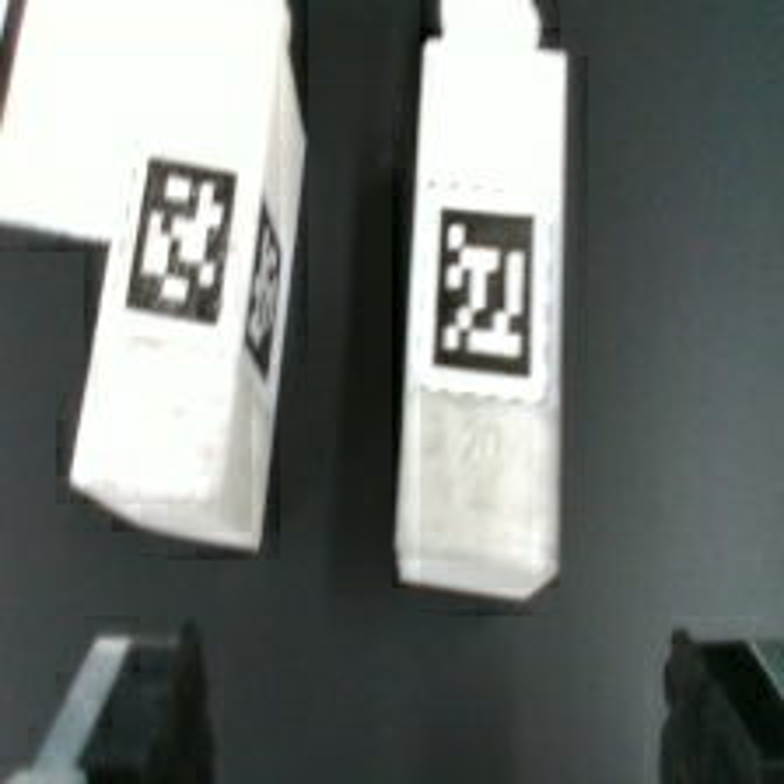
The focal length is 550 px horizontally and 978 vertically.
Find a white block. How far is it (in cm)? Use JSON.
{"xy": [481, 460], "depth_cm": 10.4}
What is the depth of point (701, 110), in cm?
14.8
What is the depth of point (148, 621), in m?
0.13
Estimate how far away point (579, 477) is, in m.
0.14
